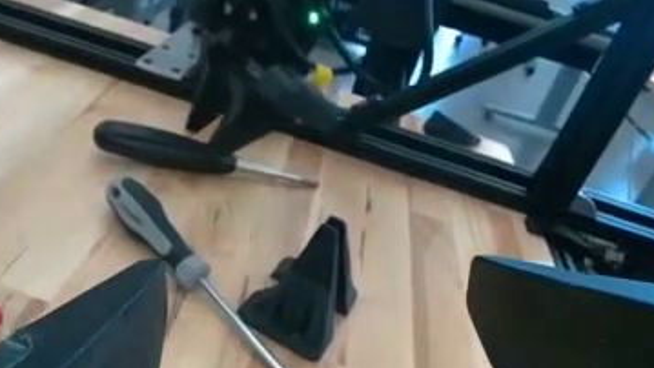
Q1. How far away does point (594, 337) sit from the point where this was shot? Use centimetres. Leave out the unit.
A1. 7.7

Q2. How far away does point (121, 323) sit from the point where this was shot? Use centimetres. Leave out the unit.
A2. 7.9

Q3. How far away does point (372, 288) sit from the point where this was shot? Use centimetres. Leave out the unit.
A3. 44.2

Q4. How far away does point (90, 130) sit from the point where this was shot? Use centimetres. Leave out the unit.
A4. 50.0

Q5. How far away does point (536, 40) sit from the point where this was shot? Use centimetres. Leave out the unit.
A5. 54.4

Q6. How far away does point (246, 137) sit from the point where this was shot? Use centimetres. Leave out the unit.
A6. 47.1

